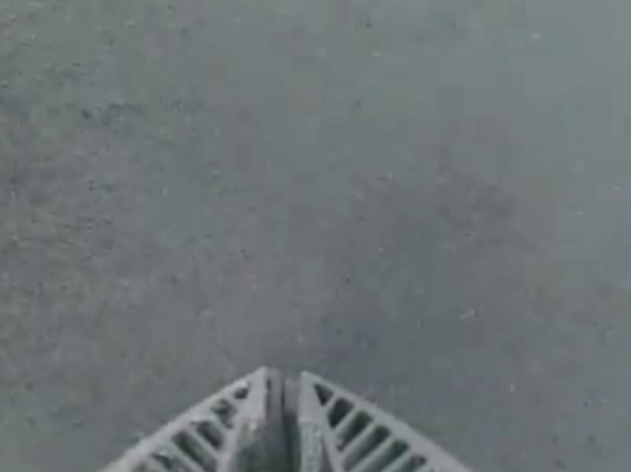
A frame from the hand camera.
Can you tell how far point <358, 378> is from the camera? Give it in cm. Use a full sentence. Point <358, 378> sits 19.5 cm from the camera.
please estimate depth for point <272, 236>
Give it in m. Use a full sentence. The camera sees point <272, 236> at a depth of 0.209 m.
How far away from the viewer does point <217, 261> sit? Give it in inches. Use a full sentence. Looking through the camera, point <217, 261> is about 8.0 in away.
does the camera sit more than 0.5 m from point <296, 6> No
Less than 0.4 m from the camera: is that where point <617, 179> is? Yes
